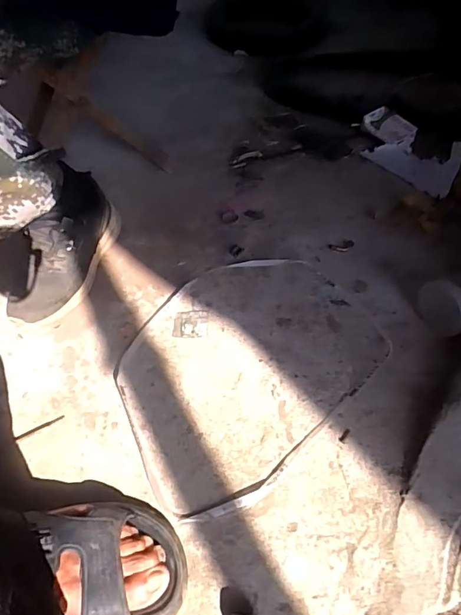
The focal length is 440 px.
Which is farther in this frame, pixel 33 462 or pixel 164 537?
pixel 33 462

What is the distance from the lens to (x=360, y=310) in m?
0.679

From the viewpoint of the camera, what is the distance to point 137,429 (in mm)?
561

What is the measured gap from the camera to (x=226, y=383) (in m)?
0.607

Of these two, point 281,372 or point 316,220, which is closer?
point 281,372

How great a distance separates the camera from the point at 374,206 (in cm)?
82.8

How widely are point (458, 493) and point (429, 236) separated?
0.440 metres

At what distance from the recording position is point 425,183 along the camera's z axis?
0.882m

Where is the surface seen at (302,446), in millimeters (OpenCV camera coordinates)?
(89, 173, 552)

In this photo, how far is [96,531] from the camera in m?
0.443

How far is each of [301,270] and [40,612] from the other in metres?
0.559

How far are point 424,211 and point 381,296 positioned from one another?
0.233m

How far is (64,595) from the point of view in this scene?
403 mm

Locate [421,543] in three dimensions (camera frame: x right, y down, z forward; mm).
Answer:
(207, 256, 481)

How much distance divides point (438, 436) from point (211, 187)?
60.4 centimetres

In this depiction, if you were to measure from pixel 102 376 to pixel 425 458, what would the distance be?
0.426m

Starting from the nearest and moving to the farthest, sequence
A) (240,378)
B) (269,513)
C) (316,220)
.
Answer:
(269,513) → (240,378) → (316,220)

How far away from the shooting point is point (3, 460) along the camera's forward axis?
540 millimetres

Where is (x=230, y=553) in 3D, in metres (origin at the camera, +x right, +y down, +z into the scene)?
(0.000, 0.266, 0.479)

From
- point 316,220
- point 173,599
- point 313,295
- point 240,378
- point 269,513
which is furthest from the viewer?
point 316,220

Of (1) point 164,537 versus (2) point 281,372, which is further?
(2) point 281,372

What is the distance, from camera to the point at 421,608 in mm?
450

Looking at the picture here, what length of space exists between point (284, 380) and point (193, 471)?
6.74 inches
